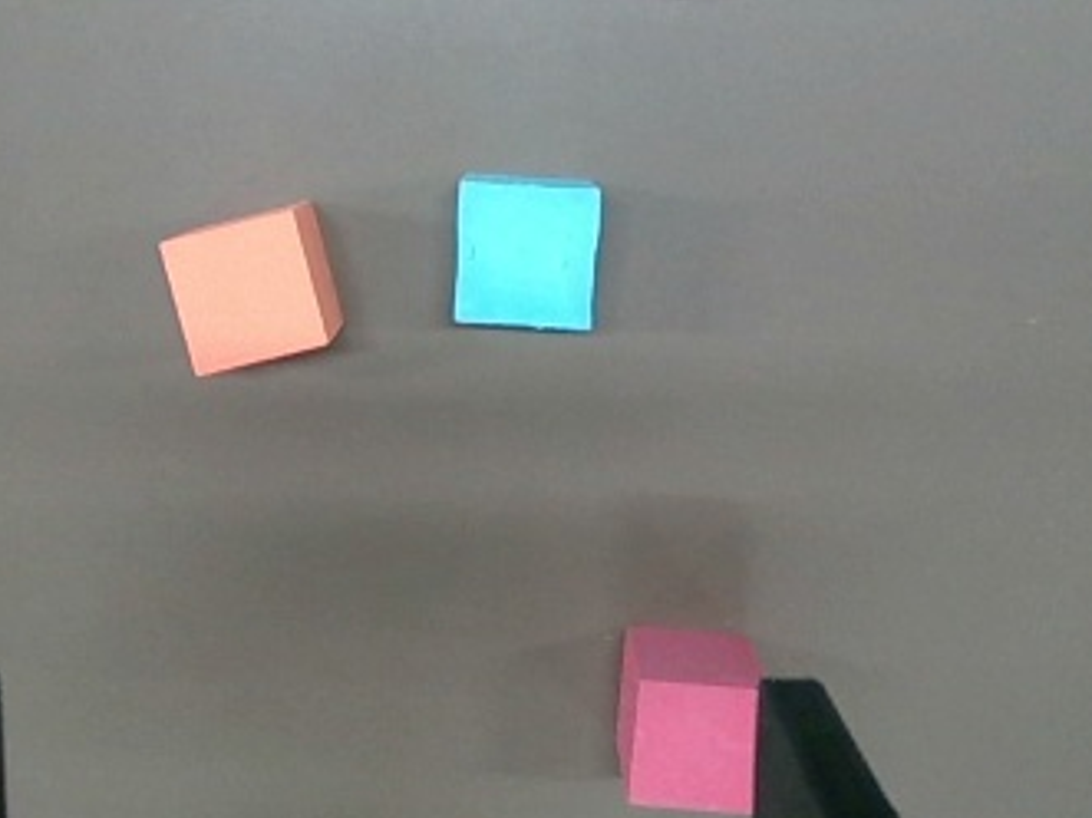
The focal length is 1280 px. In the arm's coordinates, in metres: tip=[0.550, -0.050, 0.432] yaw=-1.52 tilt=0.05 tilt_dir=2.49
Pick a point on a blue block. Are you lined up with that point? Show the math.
Blue block: at (526, 232)
Spot straight below the gripper: (469, 258)
Error right in the picture ~ 0.024 m
Error up in the picture ~ 0.011 m
Picture right, in the arm's axes = (cos(yaw), sin(yaw)) = (cos(-1.52), sin(-1.52)) = (0.051, -0.999)
Picture up, in the arm's axes = (-sin(yaw), cos(yaw)) = (0.999, 0.051)
Move = error right * picture right + error up * picture up = 0.024 * (0.051, -0.999) + 0.011 * (0.999, 0.051) = (0.012, -0.023) m
Target = tip + move = (0.550, -0.050) + (0.012, -0.023) = (0.562, -0.073) m
Length of the move = sqrt(0.012**2 + (-0.023)**2) = 0.026 m
Lined up (within 0.02 m)? 0.026 >= 0.02, so no
